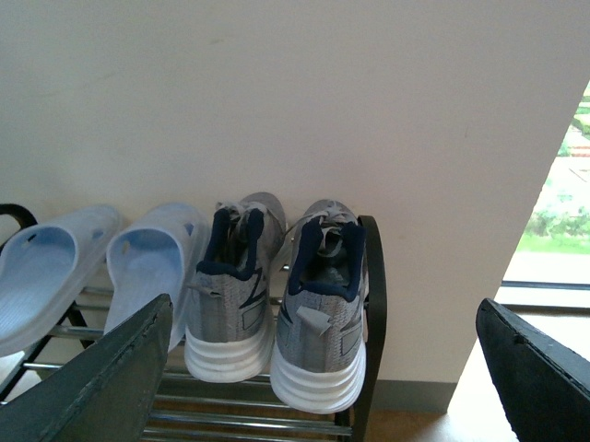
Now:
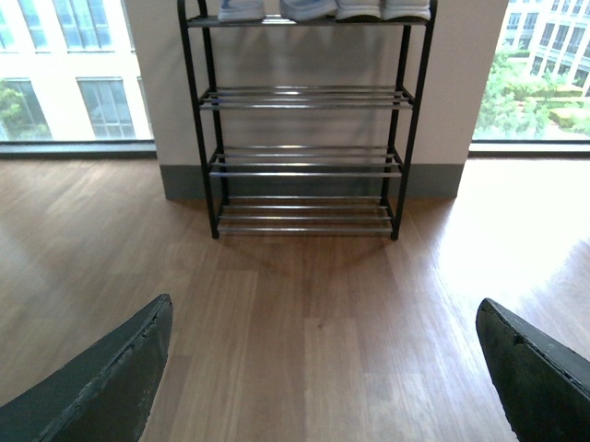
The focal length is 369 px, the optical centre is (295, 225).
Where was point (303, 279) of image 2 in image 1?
hidden
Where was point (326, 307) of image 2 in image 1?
hidden
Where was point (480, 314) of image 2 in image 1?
on the gripper
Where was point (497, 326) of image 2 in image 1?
on the gripper
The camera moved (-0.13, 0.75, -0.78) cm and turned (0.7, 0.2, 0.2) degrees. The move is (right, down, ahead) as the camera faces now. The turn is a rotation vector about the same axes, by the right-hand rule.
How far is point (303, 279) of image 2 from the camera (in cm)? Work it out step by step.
Match in image 1: hidden, so can't triangulate
Estimated depth ~ 86.0 cm
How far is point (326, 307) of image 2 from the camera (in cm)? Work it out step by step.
Match in image 1: hidden, so can't triangulate
Estimated depth ~ 78.5 cm
